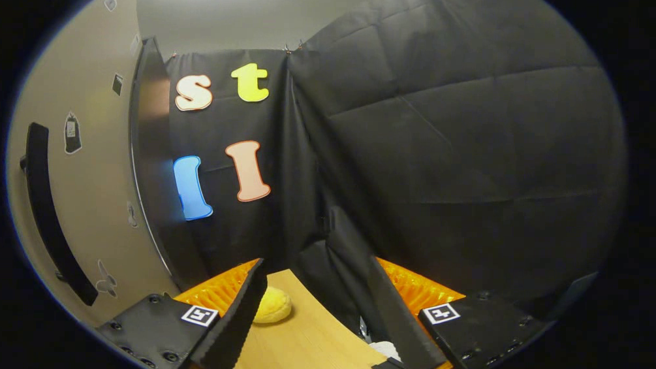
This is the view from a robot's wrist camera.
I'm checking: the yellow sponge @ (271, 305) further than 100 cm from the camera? no
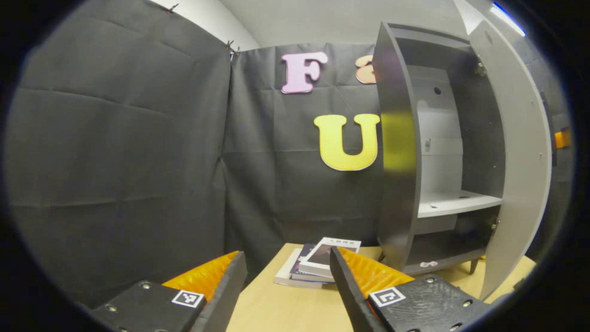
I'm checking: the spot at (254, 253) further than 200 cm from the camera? no
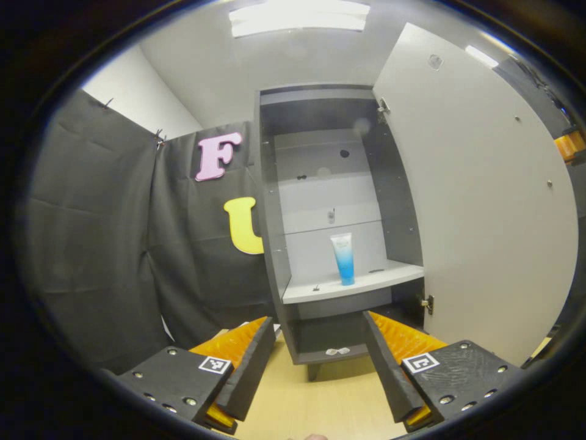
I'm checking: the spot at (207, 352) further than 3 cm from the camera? yes
